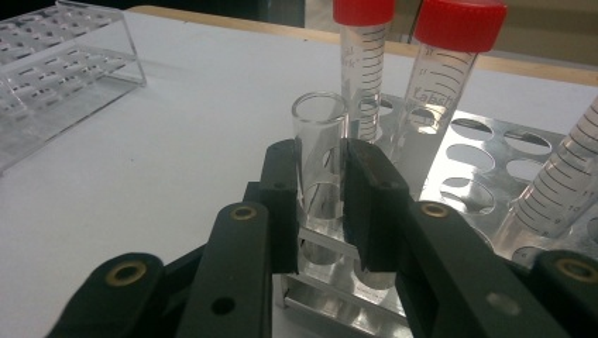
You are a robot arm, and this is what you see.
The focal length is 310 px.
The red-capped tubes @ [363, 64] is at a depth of 11.3 centimeters.
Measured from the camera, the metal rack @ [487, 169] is 12.1 centimeters away.
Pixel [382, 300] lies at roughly 10.1 centimeters from the camera.
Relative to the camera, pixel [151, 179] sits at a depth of 21.9 centimeters.
